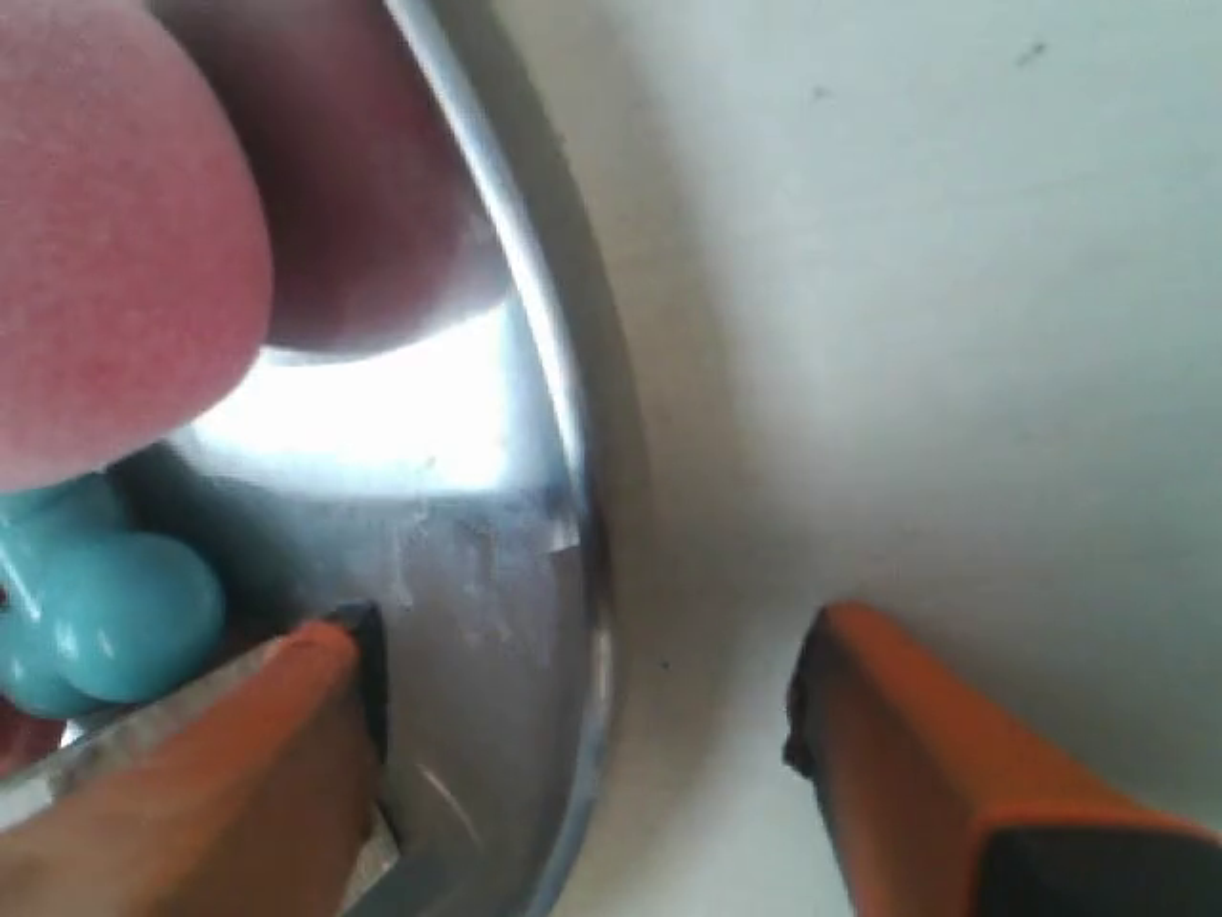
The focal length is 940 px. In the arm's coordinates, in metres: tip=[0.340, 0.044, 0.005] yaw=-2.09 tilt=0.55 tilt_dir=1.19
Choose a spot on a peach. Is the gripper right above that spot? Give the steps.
Peach: pixel (115, 249)
Spot straight below the gripper: (679, 589)
Error right in the picture: about -0.060 m
Error up in the picture: about 0.048 m
Picture right, in the arm's axes = (cos(yaw), sin(yaw)) = (cos(-2.09), sin(-2.09)) = (-0.496, -0.868)
Picture up, in the arm's axes = (-sin(yaw), cos(yaw)) = (0.868, -0.496)
Move = error right * picture right + error up * picture up = -0.060 * (-0.496, -0.868) + 0.048 * (0.868, -0.496) = (0.071, 0.028) m
New position = tip + move = (0.340, 0.044) + (0.071, 0.028) = (0.411, 0.072) m
Distance to move = sqrt(0.071^2 + 0.028^2) = 0.076 m
Lined up (within 0.02 m)? 0.076 >= 0.02, so no
